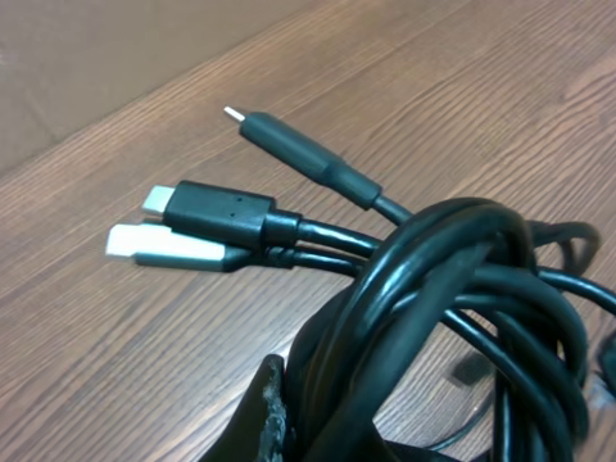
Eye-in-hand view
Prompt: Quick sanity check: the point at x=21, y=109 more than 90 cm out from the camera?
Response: no

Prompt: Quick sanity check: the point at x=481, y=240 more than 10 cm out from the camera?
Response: no

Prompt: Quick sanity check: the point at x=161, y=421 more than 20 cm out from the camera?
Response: yes

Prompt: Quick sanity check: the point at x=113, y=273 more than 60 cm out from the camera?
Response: no

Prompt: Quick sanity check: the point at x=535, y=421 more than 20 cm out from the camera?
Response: no

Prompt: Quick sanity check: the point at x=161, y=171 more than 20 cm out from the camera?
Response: yes

